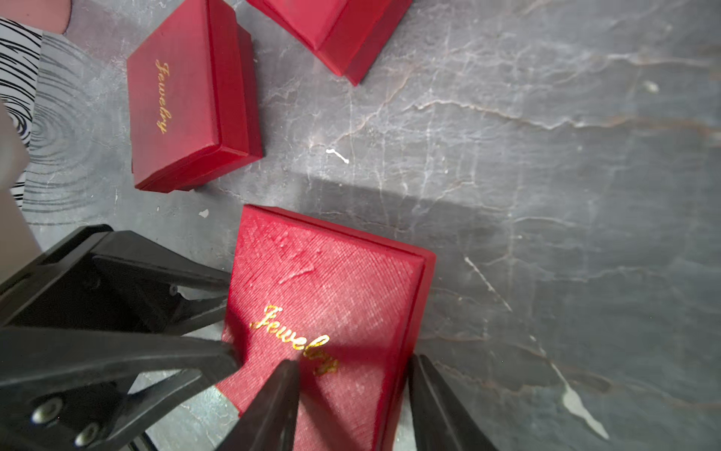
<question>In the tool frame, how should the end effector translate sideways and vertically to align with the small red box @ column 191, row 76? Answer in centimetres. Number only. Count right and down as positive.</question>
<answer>[-8.7, -9.4]</answer>
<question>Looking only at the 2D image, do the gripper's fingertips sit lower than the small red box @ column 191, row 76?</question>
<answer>yes</answer>
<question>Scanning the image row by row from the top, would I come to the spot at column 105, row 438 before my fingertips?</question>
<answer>no</answer>
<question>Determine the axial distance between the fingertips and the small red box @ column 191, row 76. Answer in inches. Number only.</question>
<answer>3.5</answer>
